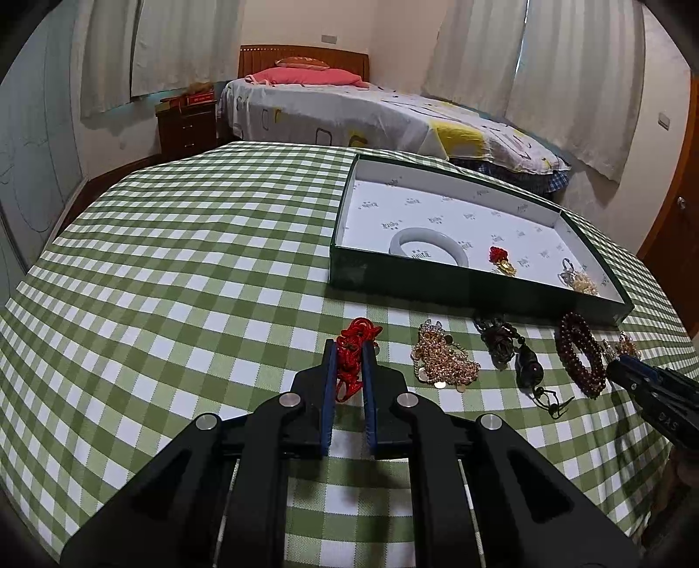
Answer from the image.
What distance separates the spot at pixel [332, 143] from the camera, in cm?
77.6 cm
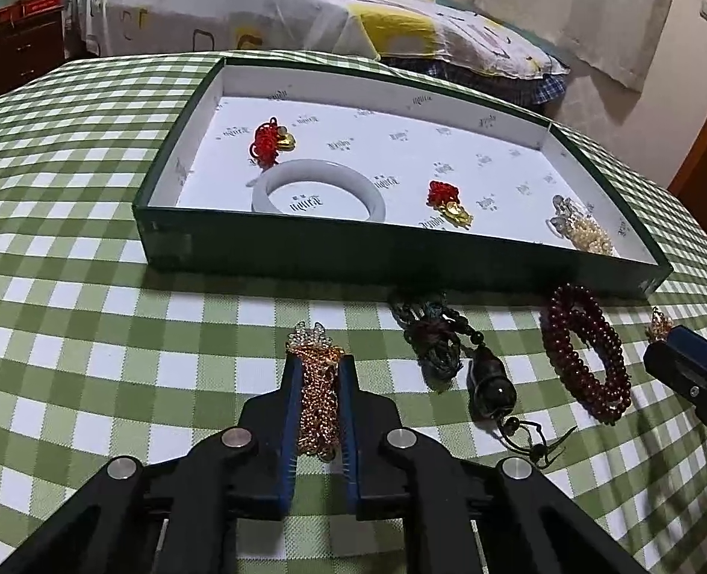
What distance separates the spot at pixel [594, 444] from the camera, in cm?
13.7 cm
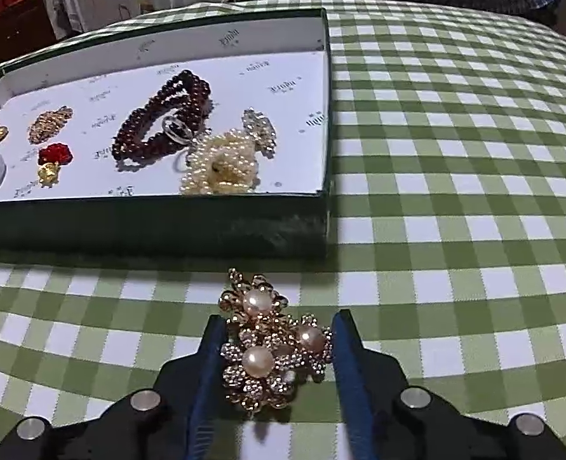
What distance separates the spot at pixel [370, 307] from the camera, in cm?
13.7 cm
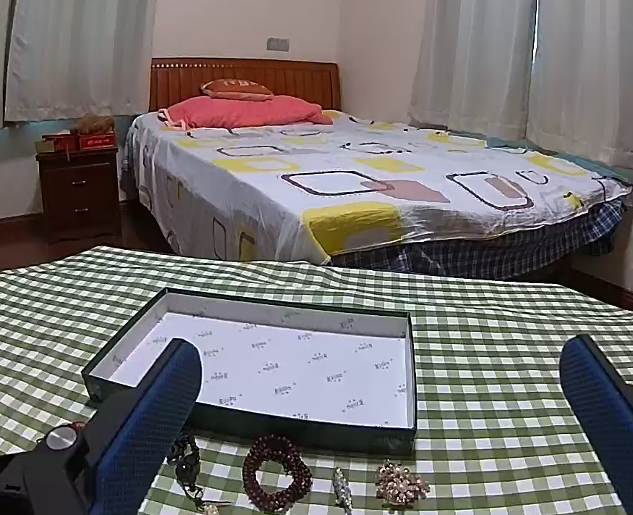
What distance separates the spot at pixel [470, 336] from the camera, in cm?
55.9 cm
